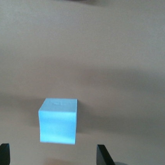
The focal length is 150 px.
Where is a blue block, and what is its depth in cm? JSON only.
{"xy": [58, 121], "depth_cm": 24.5}
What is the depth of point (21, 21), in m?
0.256
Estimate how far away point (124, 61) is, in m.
0.262
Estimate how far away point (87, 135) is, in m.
0.318
